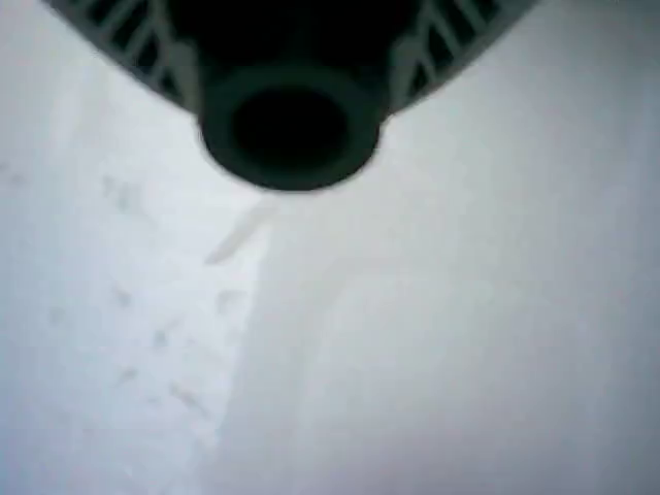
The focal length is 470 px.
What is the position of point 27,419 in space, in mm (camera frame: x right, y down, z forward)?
(-165, 99, 260)

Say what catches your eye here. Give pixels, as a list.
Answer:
- black sleeve [292, 129]

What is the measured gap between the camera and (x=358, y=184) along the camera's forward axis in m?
0.218

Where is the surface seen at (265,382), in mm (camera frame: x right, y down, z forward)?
(-31, 76, 252)

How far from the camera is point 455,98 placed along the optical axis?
205 mm

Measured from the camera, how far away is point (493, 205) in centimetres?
22.1

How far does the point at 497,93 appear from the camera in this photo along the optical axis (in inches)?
8.06

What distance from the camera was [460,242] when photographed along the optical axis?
227mm

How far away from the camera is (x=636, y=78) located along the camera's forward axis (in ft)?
0.664

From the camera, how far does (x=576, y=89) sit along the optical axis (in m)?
0.204

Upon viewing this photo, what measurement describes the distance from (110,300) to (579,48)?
0.805 ft

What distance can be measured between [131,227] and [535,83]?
195 mm

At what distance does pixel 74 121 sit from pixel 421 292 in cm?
18.0

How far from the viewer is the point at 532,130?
0.689 feet

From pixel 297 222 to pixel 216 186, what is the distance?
41 millimetres
